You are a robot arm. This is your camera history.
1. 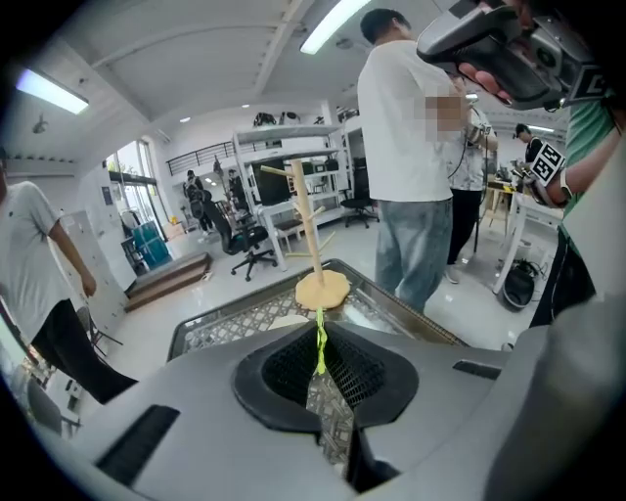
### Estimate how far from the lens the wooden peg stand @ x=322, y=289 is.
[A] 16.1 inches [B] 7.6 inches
A

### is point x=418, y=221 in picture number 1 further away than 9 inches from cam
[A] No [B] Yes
B

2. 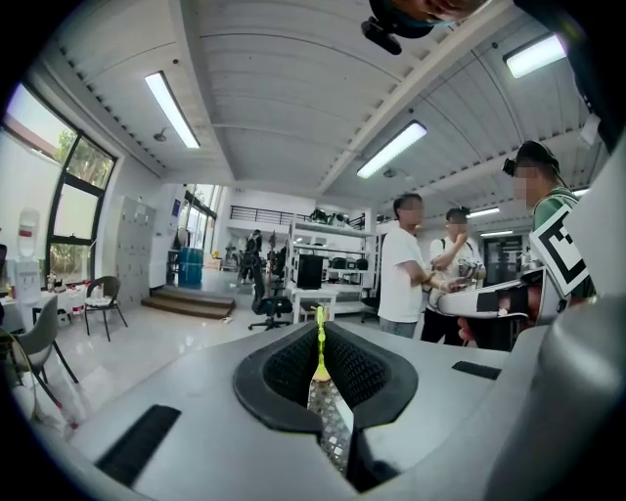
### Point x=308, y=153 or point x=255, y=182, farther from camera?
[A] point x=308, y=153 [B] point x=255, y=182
B

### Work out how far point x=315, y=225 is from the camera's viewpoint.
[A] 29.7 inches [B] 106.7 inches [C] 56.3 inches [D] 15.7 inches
B

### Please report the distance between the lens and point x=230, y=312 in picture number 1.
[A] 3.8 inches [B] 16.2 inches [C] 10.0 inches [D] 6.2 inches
B

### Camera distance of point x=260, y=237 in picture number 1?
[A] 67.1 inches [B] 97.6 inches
A

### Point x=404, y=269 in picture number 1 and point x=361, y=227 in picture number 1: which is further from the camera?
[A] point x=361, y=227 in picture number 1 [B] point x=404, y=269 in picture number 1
A

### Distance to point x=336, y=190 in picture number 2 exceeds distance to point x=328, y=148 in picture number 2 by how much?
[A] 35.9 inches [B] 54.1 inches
B

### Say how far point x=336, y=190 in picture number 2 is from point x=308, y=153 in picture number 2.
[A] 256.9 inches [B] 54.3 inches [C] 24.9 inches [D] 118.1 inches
B

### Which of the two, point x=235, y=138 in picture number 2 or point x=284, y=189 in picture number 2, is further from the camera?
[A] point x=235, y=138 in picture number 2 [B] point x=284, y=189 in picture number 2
B

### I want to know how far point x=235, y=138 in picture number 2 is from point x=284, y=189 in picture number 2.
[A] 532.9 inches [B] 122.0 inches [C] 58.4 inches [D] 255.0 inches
C

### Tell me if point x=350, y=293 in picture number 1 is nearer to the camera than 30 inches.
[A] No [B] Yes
B

